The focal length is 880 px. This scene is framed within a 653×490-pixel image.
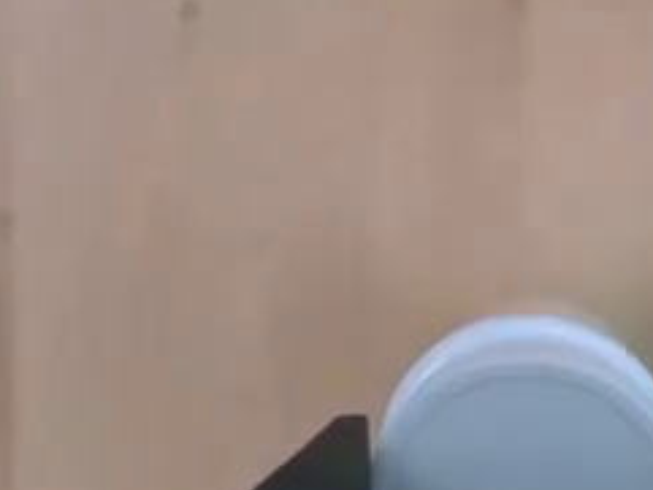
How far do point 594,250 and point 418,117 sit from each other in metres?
0.059

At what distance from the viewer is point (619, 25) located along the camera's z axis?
232 millimetres

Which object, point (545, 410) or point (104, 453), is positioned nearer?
point (545, 410)

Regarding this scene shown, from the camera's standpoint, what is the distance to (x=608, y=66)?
23.2cm

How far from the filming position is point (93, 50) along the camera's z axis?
0.245 metres

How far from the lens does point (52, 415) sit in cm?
24.2

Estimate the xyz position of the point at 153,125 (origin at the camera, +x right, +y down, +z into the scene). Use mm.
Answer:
(-45, -31, 243)

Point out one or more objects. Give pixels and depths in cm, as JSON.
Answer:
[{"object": "white pill bottle", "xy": [532, 488], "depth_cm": 8.9}]

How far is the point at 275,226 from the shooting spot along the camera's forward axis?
0.784ft

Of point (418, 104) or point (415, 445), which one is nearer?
point (415, 445)

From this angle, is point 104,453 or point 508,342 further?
point 104,453

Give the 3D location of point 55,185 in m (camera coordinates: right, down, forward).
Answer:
(-0.072, -0.015, 0.245)

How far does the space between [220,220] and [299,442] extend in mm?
63

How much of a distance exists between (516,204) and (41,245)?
12.8 cm

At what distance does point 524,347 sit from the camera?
0.094 meters

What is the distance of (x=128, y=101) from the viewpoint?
24.4cm

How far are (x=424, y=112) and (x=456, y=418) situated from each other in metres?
0.155

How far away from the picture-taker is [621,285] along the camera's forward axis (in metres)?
0.230
